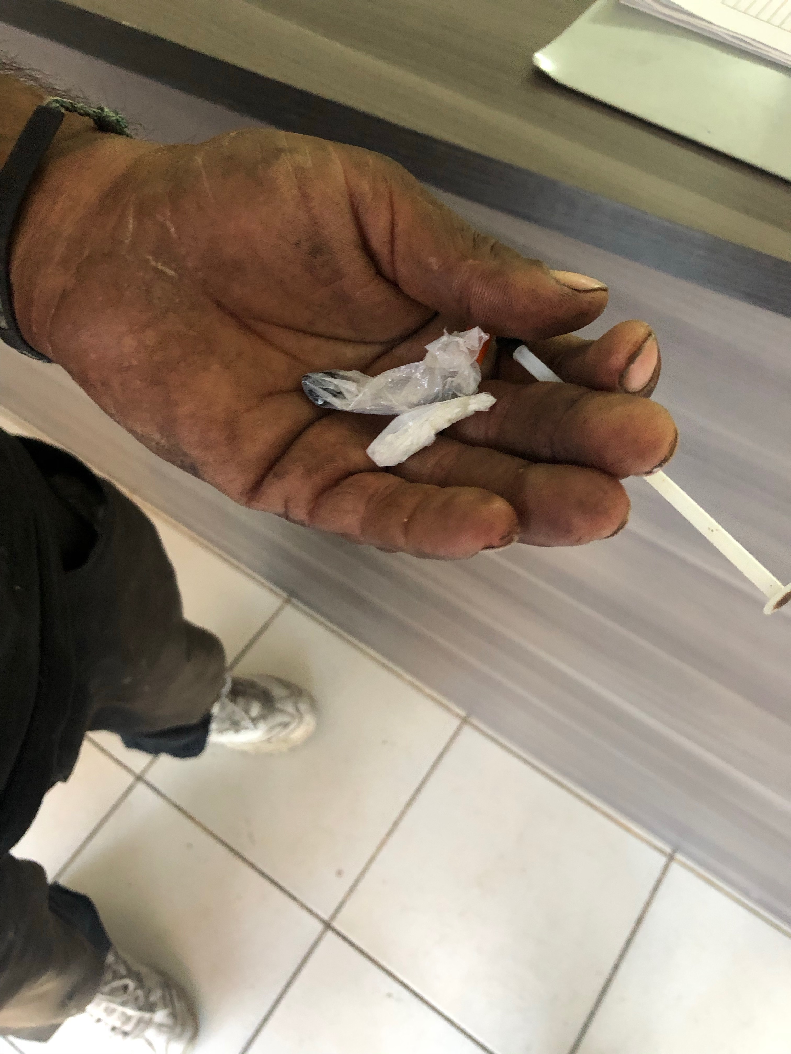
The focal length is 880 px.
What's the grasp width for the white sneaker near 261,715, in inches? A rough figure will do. 4 in
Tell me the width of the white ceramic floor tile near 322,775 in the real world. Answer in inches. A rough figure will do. 13 in
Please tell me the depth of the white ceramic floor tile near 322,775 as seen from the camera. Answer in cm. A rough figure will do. 126 cm
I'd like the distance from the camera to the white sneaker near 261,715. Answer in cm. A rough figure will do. 119 cm
